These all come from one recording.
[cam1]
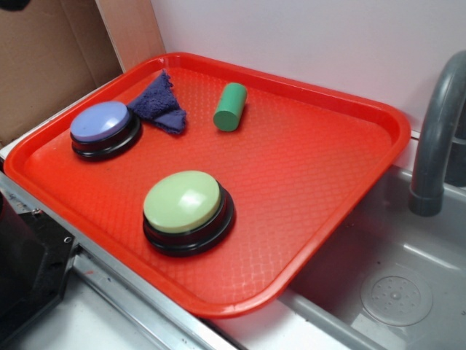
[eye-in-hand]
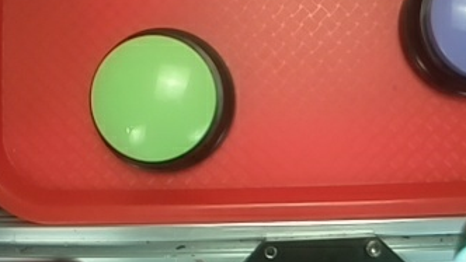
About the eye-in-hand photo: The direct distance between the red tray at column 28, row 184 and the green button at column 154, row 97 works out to 10 centimeters.
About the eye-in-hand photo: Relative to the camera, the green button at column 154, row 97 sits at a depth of 25 centimeters.
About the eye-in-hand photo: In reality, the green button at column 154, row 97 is 7 centimeters wide.
